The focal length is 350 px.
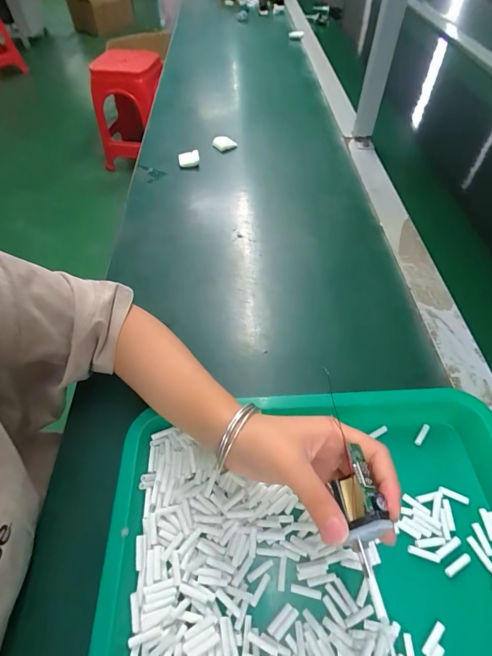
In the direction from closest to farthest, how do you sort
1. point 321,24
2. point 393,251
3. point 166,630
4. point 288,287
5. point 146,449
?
1. point 166,630
2. point 146,449
3. point 393,251
4. point 288,287
5. point 321,24

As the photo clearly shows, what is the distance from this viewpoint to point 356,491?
0.760ft

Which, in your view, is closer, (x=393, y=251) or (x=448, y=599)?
(x=448, y=599)

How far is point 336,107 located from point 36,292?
92.1 centimetres

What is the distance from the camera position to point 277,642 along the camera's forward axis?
9.52 inches

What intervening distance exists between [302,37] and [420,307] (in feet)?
3.214

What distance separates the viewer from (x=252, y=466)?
0.244 m

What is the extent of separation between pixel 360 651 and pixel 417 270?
41.0 centimetres

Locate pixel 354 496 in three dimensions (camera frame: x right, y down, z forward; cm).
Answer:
(7.2, 11.2, 23.2)

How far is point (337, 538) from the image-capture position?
7.84 inches

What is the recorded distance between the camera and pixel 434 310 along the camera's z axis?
0.425 metres

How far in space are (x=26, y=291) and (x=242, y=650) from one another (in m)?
0.297

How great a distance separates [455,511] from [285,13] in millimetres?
1304

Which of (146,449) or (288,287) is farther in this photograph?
(288,287)

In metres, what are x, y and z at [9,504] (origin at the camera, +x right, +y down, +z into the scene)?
(-0.167, 0.124, 0.246)

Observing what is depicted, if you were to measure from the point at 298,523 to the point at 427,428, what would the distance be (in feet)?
0.493

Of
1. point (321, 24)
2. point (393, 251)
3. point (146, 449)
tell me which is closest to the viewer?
point (146, 449)

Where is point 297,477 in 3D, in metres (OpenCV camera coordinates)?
(0.032, 0.093, 0.219)

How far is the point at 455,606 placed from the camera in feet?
0.832

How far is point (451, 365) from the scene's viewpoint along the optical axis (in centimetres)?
38.1

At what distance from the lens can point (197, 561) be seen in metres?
0.267

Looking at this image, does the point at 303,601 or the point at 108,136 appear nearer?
the point at 303,601

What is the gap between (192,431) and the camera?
285 millimetres
